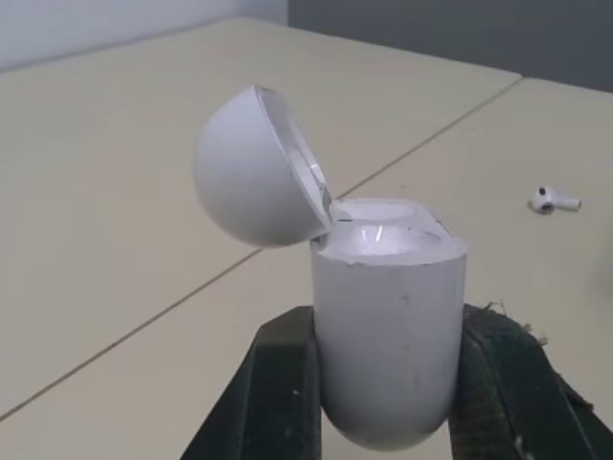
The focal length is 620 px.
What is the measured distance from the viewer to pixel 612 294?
0.290 m

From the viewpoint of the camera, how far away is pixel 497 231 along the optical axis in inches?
13.59

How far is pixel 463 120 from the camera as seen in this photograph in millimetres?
504

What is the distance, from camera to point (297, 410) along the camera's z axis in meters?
0.066

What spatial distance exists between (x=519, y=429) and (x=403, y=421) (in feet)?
0.062

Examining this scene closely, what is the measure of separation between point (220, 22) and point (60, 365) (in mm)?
637

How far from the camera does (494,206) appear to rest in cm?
37.2

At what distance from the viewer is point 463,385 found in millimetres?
79

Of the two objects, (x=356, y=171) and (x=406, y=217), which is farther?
(x=356, y=171)

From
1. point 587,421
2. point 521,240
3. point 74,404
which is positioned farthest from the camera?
point 521,240

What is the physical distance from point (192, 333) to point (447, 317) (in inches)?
8.24

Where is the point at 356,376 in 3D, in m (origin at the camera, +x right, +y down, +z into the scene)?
(0.006, 0.018, 0.077)

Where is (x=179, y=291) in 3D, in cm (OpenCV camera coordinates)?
(-6.0, 3.0, 29.8)

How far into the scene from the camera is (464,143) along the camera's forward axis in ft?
1.503

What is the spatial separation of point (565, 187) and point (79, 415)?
31.6 cm

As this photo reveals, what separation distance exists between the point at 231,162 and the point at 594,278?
0.275 metres

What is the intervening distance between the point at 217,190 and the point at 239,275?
0.758 ft

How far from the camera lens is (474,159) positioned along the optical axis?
43.4cm

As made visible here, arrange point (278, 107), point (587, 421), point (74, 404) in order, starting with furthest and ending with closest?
point (74, 404) > point (278, 107) > point (587, 421)

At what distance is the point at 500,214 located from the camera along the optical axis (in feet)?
1.193

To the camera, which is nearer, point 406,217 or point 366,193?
point 406,217

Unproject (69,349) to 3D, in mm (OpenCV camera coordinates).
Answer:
(-100, 51, 263)

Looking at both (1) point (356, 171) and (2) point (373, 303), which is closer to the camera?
(2) point (373, 303)
